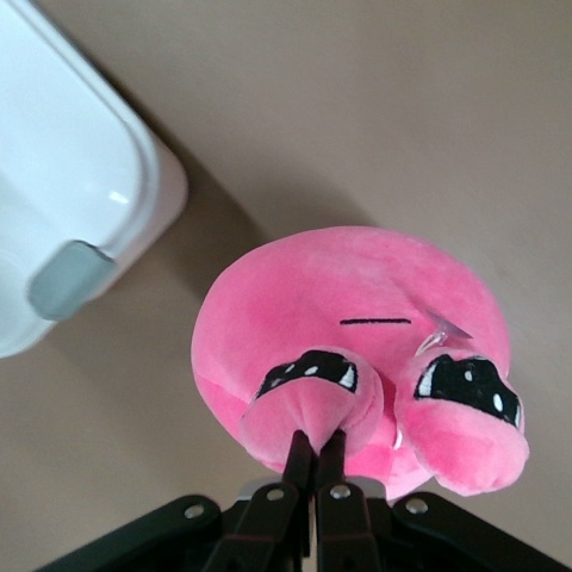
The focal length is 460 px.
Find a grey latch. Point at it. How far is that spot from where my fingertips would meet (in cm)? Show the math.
Where the fingertips would meet: at (319, 455), depth ~ 16.4 cm
Grey latch: at (70, 277), depth ~ 34.5 cm
Ahead = object depth - fingertip depth = 34.5 - 16.4 = 18.1 cm
Right of the fingertips ~ -19.9 cm
Down from the fingertips ~ -6.8 cm
Distance = sqrt(ahead**2 + right**2 + down**2) = sqrt(18.1**2 + (-19.9)**2 + (-6.8)**2) = 27.7 cm
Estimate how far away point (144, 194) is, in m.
0.342
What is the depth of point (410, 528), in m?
0.103
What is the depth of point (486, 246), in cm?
48.1
